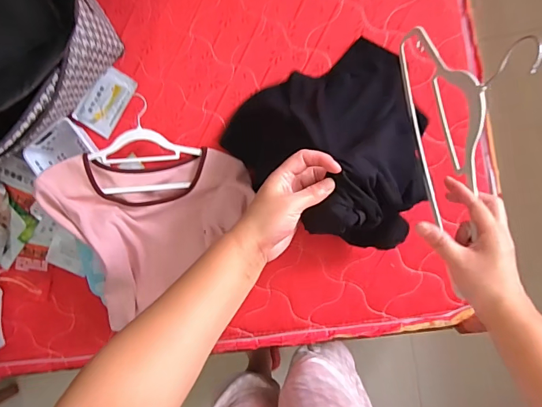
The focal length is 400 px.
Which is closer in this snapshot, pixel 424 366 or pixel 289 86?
pixel 289 86

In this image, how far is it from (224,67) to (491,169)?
21.68 inches

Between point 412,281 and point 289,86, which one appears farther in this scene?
point 412,281

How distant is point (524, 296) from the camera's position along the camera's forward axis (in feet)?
1.416

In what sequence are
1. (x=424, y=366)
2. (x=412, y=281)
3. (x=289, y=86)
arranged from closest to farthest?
(x=289, y=86)
(x=412, y=281)
(x=424, y=366)

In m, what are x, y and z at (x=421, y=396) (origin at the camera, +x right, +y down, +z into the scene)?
(0.432, 0.563, 1.278)

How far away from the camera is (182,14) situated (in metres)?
0.798

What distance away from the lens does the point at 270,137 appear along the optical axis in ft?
2.548

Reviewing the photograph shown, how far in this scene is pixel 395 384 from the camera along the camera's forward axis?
1.314m

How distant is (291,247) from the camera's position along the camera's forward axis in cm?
84.5

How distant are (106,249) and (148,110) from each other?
0.296 metres

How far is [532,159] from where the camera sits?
1.395 metres

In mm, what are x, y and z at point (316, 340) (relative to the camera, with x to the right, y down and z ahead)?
(87, 283, 875)

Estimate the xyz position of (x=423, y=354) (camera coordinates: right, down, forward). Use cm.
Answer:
(42.6, 42.6, 124.0)

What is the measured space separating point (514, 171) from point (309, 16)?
100.5 cm

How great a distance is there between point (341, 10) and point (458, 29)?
0.714ft

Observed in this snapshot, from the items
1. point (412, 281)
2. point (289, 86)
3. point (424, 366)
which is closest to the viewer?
point (289, 86)

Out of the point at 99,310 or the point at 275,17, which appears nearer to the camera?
the point at 275,17

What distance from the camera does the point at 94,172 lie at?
743 mm

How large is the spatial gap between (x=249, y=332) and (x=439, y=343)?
0.622 m

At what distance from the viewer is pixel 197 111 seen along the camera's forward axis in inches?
32.49

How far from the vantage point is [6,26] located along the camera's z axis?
0.645m

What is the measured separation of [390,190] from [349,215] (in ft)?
0.278
